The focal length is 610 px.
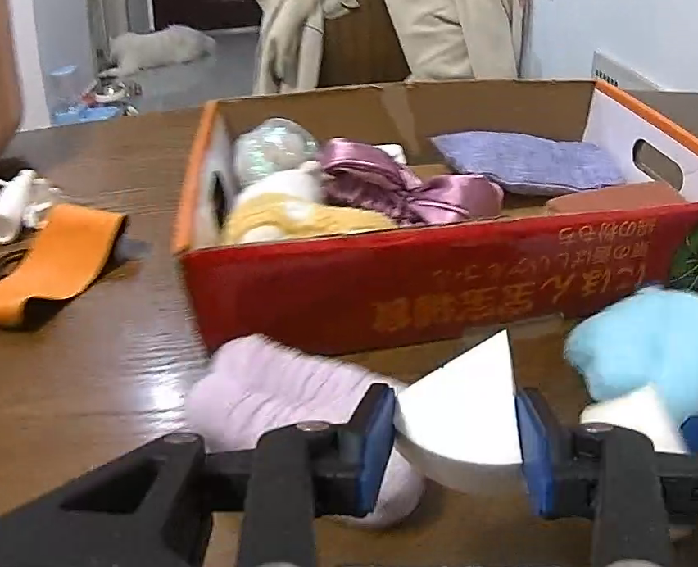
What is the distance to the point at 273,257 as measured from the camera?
0.27 meters

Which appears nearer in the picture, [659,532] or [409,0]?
[659,532]

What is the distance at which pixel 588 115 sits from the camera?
1.611 feet

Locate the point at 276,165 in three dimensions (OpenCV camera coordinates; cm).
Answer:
(-4.9, -7.7, 40.1)

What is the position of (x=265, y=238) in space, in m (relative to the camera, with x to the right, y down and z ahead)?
(-0.042, -0.022, 0.303)

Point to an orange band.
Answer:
(43,269)

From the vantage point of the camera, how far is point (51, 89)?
2.53m

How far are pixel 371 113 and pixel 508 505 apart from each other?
33.1cm

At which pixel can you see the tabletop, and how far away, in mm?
[76,409], 285 mm

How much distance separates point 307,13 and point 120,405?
935mm

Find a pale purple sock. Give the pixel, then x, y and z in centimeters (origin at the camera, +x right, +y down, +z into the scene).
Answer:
(273, 401), at (-3.0, 4.5, 23.3)

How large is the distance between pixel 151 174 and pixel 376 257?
0.31 m

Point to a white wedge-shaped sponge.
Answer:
(461, 425)

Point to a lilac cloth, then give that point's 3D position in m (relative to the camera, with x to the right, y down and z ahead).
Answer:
(527, 163), at (0.127, -0.087, 0.423)

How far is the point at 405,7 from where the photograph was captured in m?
1.06

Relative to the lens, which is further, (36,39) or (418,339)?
(36,39)

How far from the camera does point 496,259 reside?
0.29m

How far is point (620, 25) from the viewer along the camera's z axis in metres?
1.33

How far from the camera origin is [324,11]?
3.476 ft

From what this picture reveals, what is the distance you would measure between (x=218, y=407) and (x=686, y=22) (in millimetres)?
1261

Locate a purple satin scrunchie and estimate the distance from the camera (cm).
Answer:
(412, 188), 39.1 cm

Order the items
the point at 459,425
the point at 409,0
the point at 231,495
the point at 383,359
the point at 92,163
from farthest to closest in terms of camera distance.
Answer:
the point at 409,0 → the point at 92,163 → the point at 383,359 → the point at 459,425 → the point at 231,495

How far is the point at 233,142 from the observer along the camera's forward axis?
0.46 m
